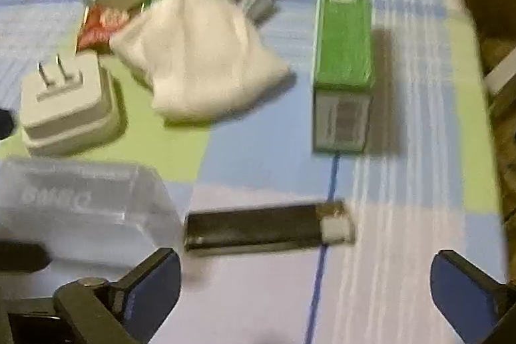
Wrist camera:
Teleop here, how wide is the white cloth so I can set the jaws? 7.6 cm
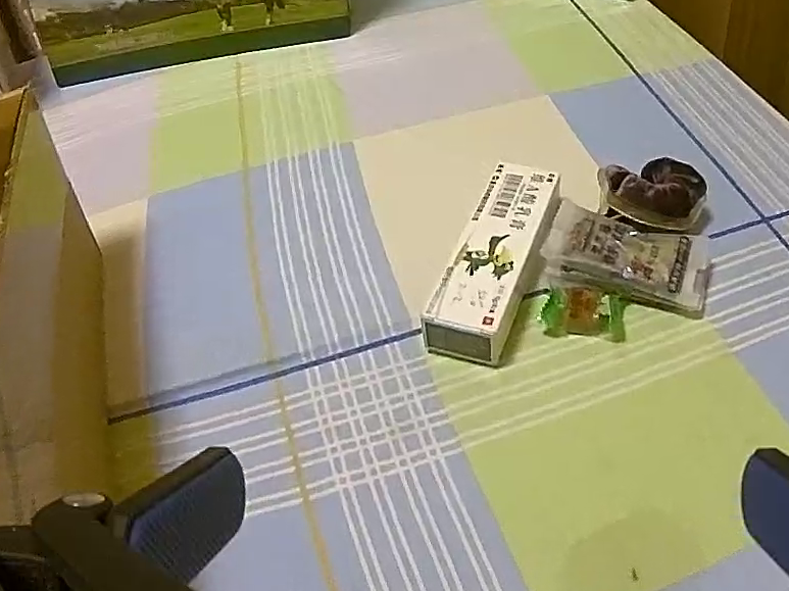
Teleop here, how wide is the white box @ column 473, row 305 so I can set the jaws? 4.0 cm
